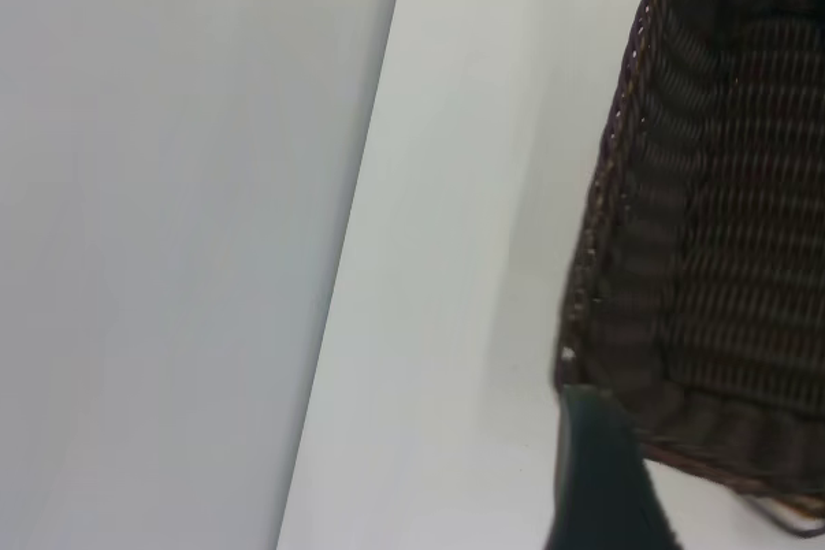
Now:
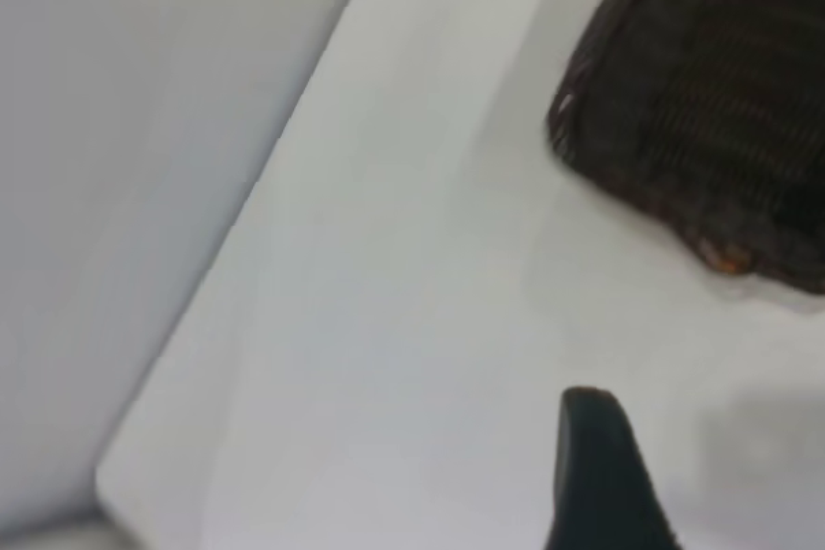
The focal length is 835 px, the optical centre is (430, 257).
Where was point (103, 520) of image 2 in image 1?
out of view
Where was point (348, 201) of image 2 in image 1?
[387, 487]
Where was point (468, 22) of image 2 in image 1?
[452, 269]
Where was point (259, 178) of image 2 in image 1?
[288, 486]
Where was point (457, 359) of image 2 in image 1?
out of view
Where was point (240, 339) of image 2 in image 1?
out of view
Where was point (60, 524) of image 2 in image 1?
out of view
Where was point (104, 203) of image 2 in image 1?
out of view
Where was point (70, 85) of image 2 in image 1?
[65, 491]
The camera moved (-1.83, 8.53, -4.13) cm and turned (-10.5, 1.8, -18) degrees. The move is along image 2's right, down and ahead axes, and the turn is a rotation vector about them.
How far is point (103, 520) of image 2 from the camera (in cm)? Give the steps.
Same point in image 1: out of view, so can't triangulate
Depth by eye ≈ 80.8 cm
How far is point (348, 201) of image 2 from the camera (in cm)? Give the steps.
Same point in image 1: (387, 487)
Lens distortion: small
Corrected for the turn = (387, 487) rotated by (10.5, -1.8, 18) degrees = (319, 304)
Shift in y = 304 - 201 = 103 px
Pixels from centre = 304 - 257 = 47 px
Depth = (focal length · move down - pixels from centre · move ahead) / shift = (835 · 8.53 - 47 · (-4.13)) / 103 = (7122.55 - (-194.11)) / 103 = 7316.66 / 103 = 71.0 cm
